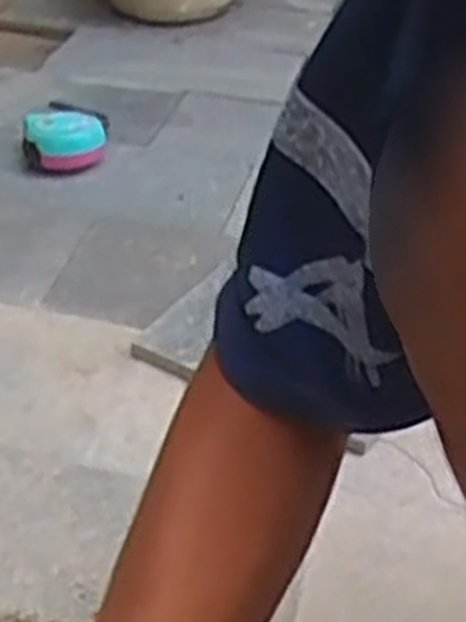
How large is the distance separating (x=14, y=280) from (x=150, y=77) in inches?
16.93

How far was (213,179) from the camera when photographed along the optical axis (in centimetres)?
105.7

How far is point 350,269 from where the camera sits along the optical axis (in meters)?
0.371

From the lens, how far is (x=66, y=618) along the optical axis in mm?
623

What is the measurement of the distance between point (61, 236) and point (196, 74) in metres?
0.390

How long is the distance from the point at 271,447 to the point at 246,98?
2.795 feet

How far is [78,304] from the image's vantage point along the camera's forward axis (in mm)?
863

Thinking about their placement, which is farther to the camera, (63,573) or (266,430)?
(63,573)

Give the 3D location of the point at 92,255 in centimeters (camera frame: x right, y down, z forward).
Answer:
(-12.0, -4.7, 91.9)

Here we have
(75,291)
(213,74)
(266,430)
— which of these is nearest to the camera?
(266,430)

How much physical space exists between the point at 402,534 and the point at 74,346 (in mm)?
283

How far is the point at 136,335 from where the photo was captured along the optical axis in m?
0.827

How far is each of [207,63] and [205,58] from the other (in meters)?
0.023

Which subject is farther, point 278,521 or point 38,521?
point 38,521

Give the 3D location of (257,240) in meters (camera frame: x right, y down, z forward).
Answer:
(0.009, -0.025, 0.391)

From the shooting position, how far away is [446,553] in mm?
670

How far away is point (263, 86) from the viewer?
123.3cm

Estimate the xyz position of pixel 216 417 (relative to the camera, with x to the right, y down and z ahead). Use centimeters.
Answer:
(-0.6, 4.0, 41.2)

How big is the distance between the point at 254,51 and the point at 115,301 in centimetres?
56.5

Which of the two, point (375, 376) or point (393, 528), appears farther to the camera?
point (393, 528)

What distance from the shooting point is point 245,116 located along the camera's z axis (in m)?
1.175

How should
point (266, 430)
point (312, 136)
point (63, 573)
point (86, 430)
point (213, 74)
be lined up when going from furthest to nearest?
point (213, 74) → point (86, 430) → point (63, 573) → point (266, 430) → point (312, 136)

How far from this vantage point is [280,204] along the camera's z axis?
0.382 meters
